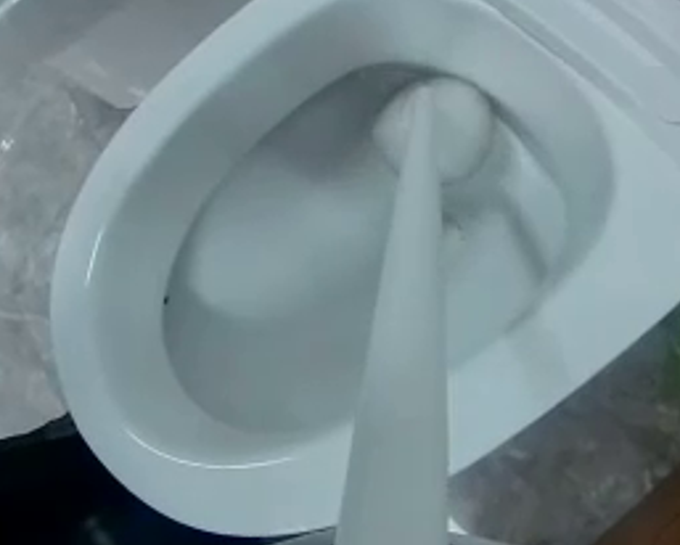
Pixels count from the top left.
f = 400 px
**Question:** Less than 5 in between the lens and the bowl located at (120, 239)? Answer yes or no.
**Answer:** no

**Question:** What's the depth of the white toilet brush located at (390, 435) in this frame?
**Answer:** Somewhere near 4 in.

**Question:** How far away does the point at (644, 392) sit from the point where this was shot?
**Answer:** It's 20 in away.

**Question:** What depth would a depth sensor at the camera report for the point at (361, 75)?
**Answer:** The camera is 14 in from the point at (361, 75).

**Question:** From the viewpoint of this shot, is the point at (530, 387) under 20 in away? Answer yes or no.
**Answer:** yes

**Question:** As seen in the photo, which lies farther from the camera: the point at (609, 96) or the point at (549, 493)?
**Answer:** The point at (549, 493), I'd say.

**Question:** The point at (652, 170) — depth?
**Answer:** Somewhere near 8 in.

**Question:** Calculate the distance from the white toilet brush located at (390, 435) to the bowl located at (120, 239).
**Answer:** approx 11 in

